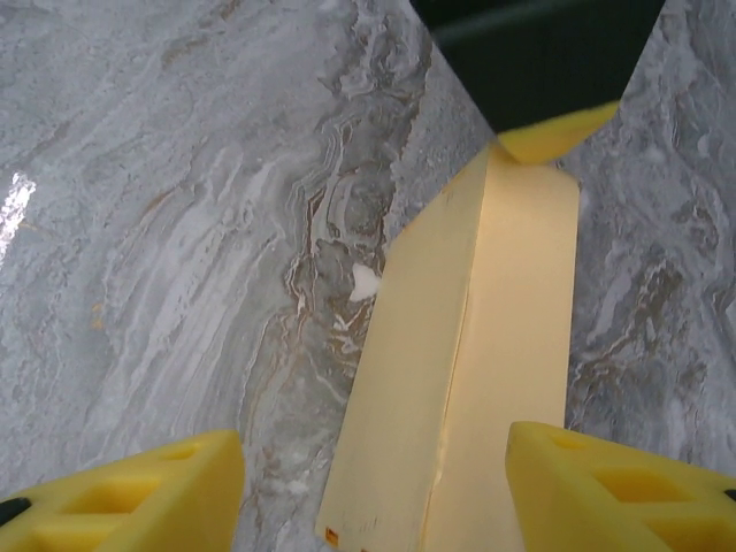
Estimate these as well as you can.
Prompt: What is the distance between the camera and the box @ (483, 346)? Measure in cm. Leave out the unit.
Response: 13.8

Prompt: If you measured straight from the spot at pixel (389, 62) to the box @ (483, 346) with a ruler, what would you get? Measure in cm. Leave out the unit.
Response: 23.8

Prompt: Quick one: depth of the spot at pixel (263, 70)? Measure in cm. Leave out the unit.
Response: 26.9

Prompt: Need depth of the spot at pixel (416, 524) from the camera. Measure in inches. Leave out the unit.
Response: 4.8

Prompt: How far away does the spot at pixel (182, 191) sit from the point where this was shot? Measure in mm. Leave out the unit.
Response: 228

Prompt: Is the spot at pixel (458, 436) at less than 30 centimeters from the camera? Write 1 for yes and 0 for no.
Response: 1

